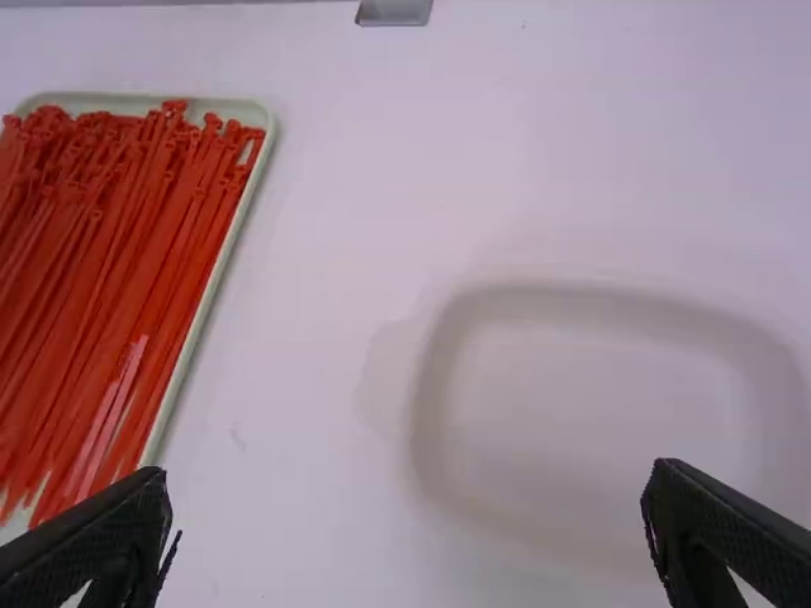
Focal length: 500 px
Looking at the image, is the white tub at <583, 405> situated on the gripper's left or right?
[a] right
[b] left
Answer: a
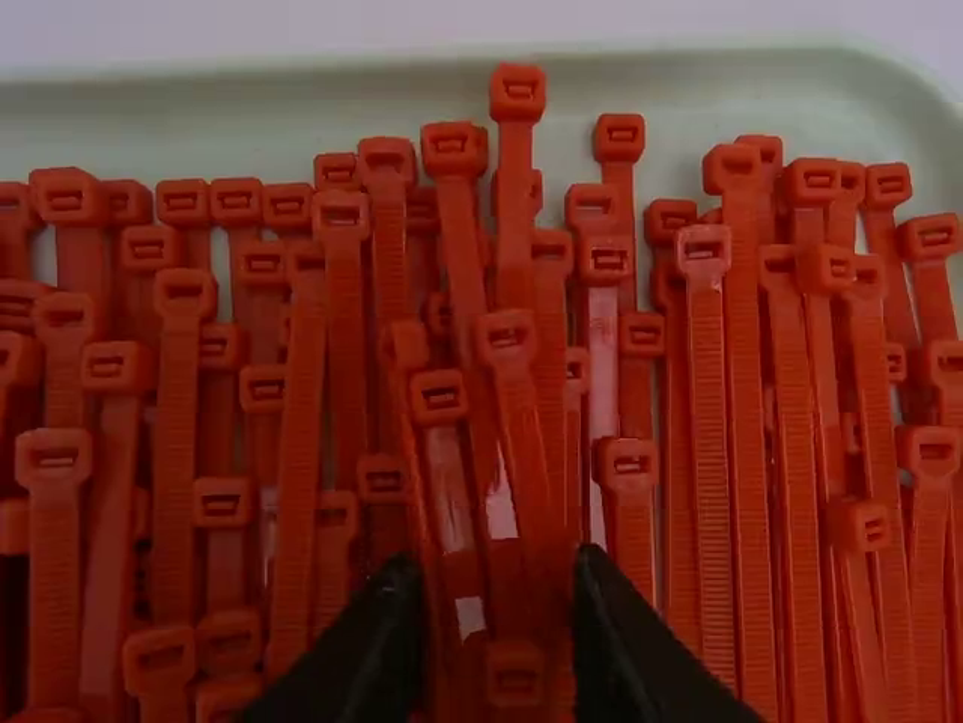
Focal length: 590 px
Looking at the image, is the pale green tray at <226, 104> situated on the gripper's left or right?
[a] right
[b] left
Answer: b
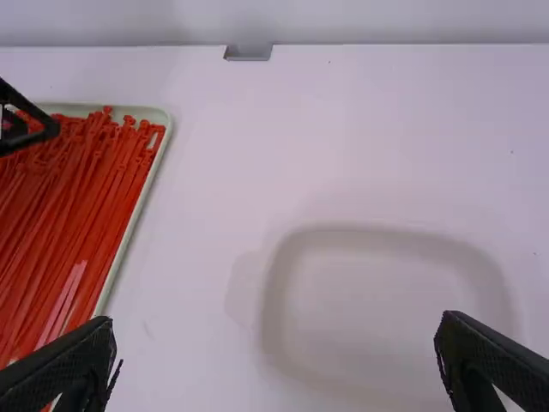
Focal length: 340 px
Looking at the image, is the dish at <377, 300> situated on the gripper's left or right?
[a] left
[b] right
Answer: b
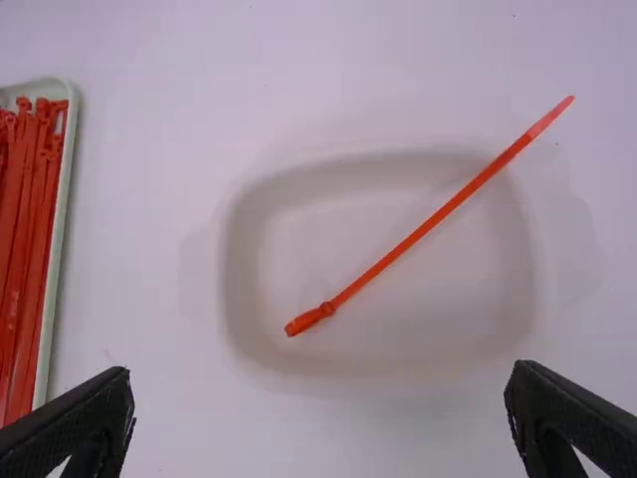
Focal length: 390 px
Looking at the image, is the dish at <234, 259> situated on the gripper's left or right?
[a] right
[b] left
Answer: b
